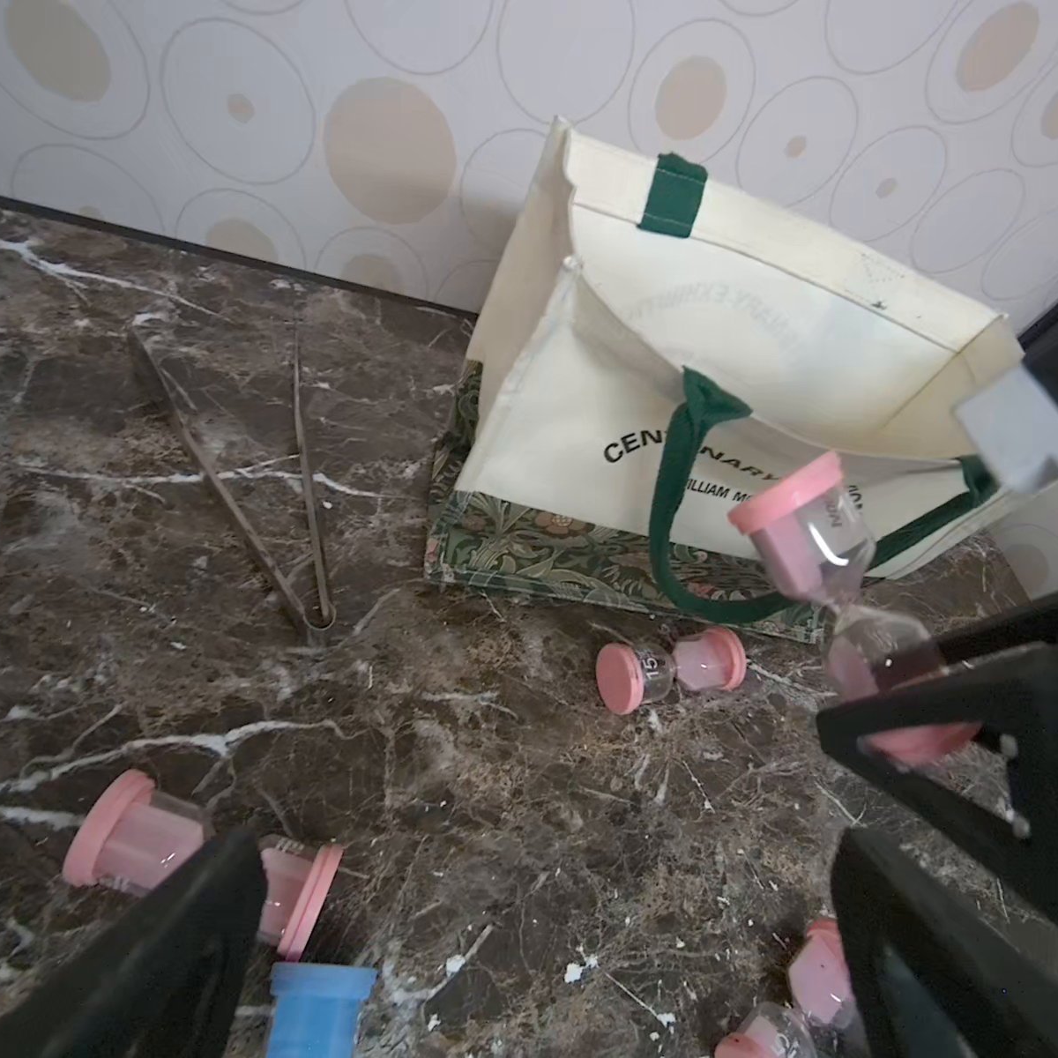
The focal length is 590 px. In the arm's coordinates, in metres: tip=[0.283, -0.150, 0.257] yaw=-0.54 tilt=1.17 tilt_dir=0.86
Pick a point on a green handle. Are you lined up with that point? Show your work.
Green handle: pixel (667, 513)
Spot straight below the gripper: (364, 964)
Offset right in the picture ≈ 0.103 m
Offset up in the picture ≈ 0.170 m
Picture right, in the arm's axes = (cos(yaw), sin(yaw)) = (cos(-0.54), sin(-0.54)) = (0.858, -0.514)
Picture up, in the arm's axes = (-sin(yaw), cos(yaw)) = (0.514, 0.858)
Move = offset right * picture right + offset up * picture up = 0.103 * (0.858, -0.514) + 0.170 * (0.514, 0.858) = (0.176, 0.093) m
New position = tip + move = (0.283, -0.150) + (0.176, 0.093) = (0.459, -0.057) m
Distance to move = sqrt(0.176^2 + 0.093^2) = 0.199 m
Lined up (within 0.02 m)? 0.199 >= 0.02, so no
